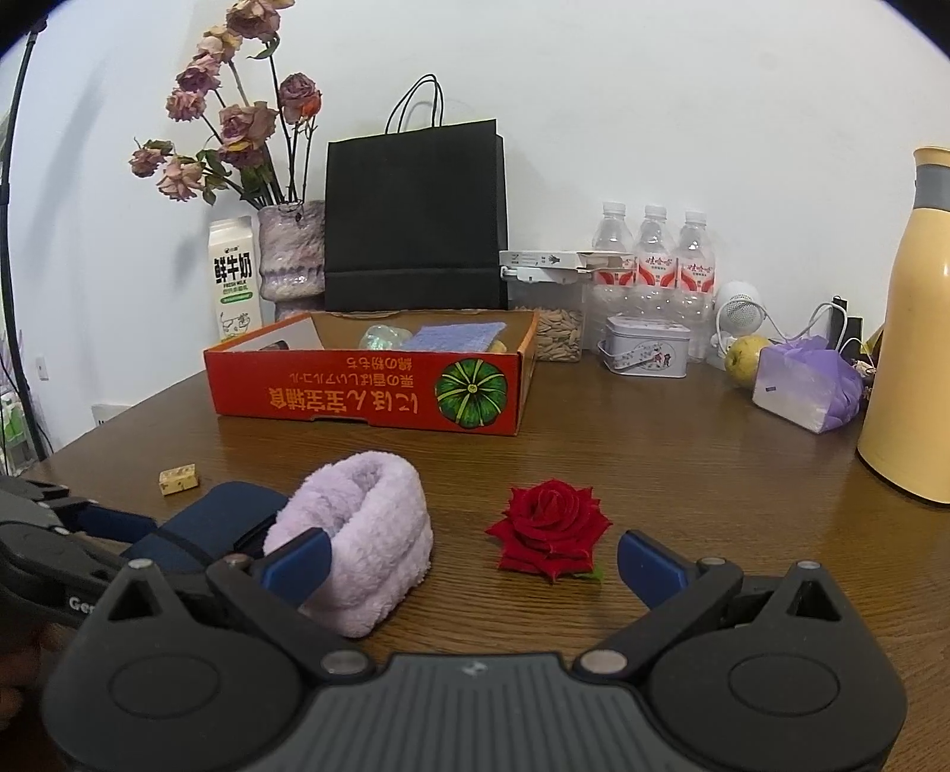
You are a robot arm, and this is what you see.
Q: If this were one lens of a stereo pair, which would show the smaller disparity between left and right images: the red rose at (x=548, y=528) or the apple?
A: the apple
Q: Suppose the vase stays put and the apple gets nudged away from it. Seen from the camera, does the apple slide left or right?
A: right
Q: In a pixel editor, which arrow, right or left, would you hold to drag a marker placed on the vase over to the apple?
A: right
